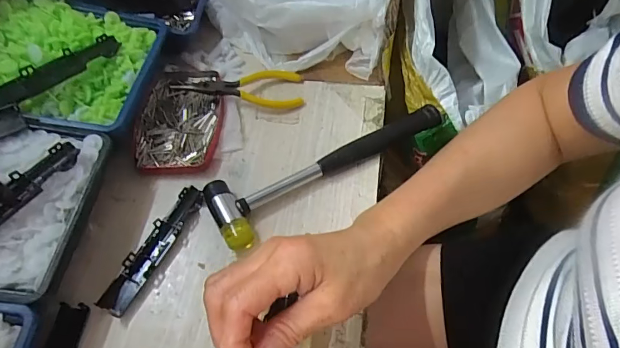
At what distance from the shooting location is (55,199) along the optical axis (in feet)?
1.07

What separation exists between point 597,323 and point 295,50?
0.35 metres

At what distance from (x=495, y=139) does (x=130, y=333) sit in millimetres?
307

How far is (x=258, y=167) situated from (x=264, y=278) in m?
0.19

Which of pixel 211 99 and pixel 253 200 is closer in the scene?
pixel 253 200

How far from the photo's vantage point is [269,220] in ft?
1.20

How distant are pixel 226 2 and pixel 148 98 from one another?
13.0 centimetres

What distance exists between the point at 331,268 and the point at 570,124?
0.715 ft

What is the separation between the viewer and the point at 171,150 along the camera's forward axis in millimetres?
400

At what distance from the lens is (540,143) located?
31.7cm

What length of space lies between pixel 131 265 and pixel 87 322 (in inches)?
1.99

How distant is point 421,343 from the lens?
446mm

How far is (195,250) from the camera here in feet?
1.16

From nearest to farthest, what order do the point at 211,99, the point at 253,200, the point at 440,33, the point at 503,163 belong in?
the point at 503,163 → the point at 253,200 → the point at 211,99 → the point at 440,33

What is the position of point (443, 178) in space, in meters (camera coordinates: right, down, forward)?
(0.092, 0.003, 0.289)

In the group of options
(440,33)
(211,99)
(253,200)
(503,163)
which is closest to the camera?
(503,163)

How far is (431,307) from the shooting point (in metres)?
0.42

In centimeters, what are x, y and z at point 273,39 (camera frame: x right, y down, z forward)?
(-3.9, -14.3, 44.7)

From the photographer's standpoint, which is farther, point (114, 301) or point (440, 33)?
point (440, 33)

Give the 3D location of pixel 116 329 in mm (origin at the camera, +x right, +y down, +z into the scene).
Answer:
(-147, 118, 319)

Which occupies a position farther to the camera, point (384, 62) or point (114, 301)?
point (384, 62)

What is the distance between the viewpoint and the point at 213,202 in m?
0.35

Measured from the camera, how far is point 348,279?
0.23 m
